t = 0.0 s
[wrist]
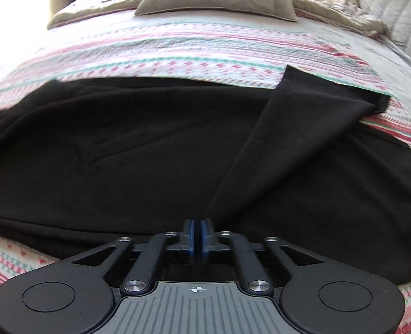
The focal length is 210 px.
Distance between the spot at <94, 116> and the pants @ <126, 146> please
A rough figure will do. 8 centimetres
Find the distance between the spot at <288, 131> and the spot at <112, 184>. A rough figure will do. 19 centimetres
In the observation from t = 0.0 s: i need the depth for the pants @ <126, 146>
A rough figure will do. 21 centimetres
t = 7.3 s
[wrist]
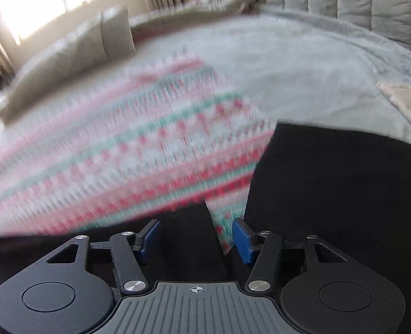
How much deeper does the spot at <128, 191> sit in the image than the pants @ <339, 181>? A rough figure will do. 8 centimetres
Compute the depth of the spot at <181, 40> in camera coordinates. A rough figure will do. 60 centimetres
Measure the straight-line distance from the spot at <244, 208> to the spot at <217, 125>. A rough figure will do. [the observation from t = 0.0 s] 10 centimetres
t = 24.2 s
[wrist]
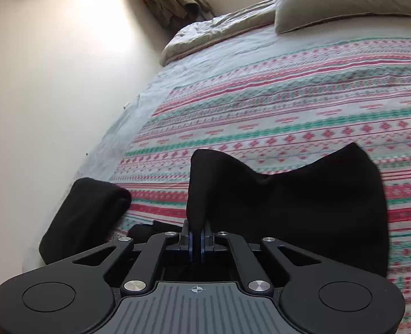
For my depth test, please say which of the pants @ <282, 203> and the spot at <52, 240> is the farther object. the spot at <52, 240>
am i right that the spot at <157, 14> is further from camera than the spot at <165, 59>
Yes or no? yes
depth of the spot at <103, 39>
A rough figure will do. 134 centimetres
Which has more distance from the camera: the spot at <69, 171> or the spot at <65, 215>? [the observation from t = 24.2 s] the spot at <69, 171>
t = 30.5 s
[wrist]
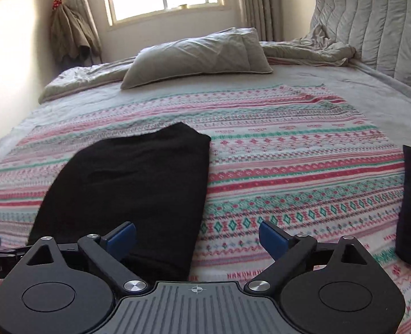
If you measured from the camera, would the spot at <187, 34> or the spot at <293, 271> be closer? the spot at <293, 271>
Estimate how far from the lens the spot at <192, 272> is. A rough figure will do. 20 centimetres
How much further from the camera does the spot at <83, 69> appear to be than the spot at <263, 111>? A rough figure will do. 80 centimetres
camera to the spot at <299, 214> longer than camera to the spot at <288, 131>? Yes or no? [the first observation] no
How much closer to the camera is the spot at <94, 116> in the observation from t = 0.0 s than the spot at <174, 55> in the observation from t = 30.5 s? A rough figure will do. 57 centimetres
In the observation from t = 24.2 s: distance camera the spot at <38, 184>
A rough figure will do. 96 centimetres
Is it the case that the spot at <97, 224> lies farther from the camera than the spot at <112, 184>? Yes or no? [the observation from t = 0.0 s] no
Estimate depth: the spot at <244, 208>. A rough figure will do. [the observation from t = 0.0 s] 17 centimetres
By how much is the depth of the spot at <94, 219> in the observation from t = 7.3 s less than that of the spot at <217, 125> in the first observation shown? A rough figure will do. 3 centimetres
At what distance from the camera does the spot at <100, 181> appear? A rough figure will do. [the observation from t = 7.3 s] 24 centimetres
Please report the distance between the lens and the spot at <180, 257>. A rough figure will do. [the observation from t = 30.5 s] 22 centimetres
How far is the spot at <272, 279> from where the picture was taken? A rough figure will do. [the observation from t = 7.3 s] 6 centimetres
